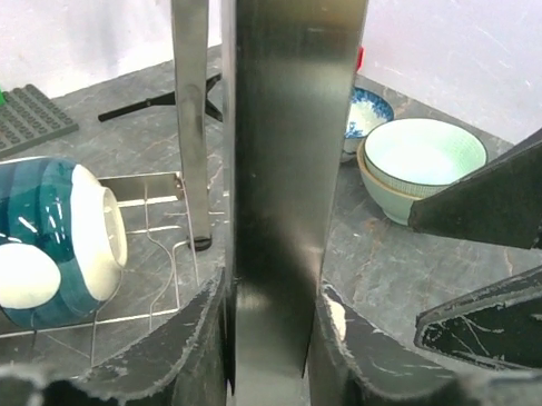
Between the surface at (529, 10) and the surface at (305, 49), the greater distance from the camera belongs to the surface at (529, 10).
Looking at the surface at (439, 198) and the surface at (397, 259), the one further back is the surface at (397, 259).
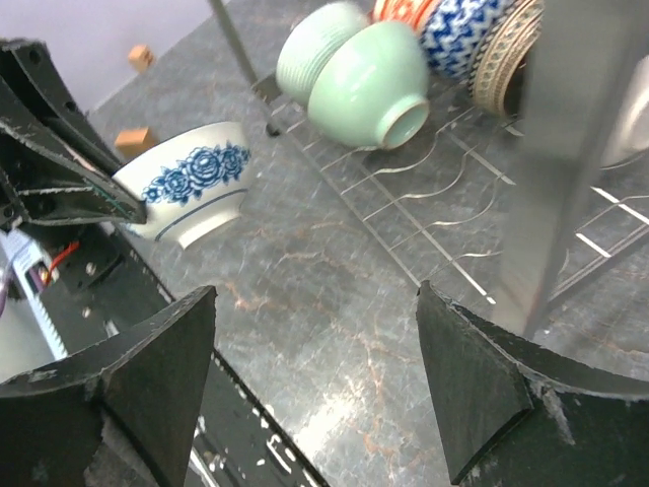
Between the surface at (385, 367) and the surface at (126, 375), the greater distance from the camera belongs to the surface at (385, 367).
Looking at the surface at (567, 109) and the surface at (198, 350), the one further back is the surface at (198, 350).
